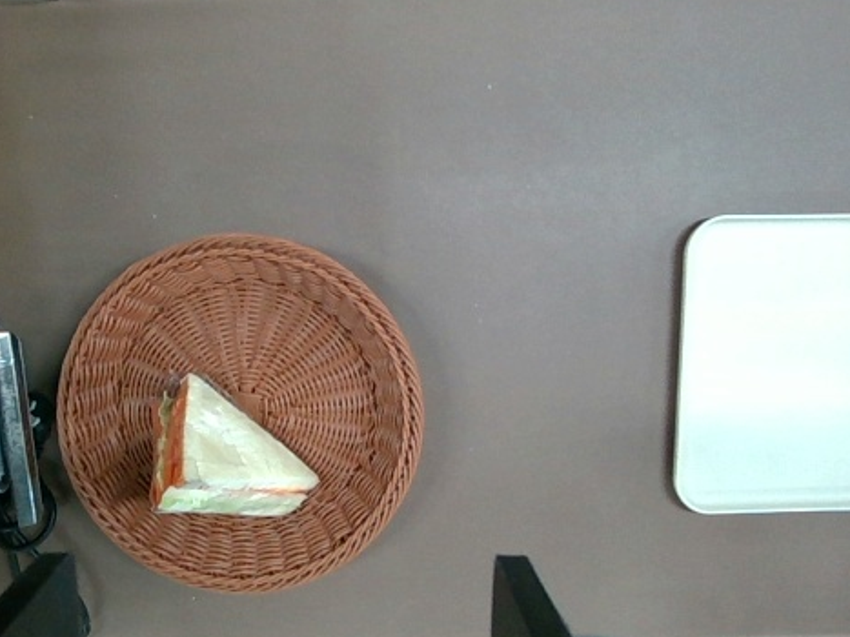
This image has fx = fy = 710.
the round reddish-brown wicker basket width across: 29.0 cm
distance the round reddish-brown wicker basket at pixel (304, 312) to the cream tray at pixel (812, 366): 45.2 cm
